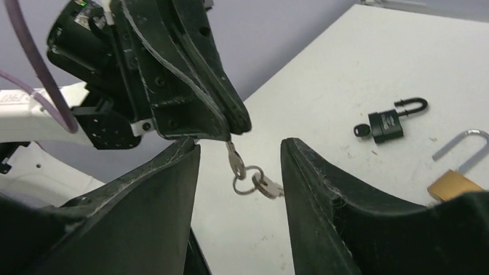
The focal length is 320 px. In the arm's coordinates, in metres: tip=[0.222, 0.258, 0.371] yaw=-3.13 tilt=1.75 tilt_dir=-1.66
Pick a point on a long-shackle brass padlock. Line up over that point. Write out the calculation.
Long-shackle brass padlock: pixel (452, 185)
Where the gripper would land: below the image
Offset right in the image ≈ 0.124 m
Offset up in the image ≈ 0.161 m
Image right, in the arm's axes = (cos(yaw), sin(yaw)) = (cos(-3.13), sin(-3.13)) = (-1.000, -0.012)
Image up, in the arm's axes = (-sin(yaw), cos(yaw)) = (0.012, -1.000)
Move = offset right × image right + offset up × image up = 0.124 × (-1.000, -0.012) + 0.161 × (0.012, -1.000) = (-0.122, -0.162) m
Goal = tip + move = (0.222, 0.258) + (-0.122, -0.162) = (0.100, 0.096) m
Distance to move = √((-0.122)² + (-0.162)²) = 0.203 m
Lined up already (within 0.02 m)? 0.203 ≥ 0.02, so no
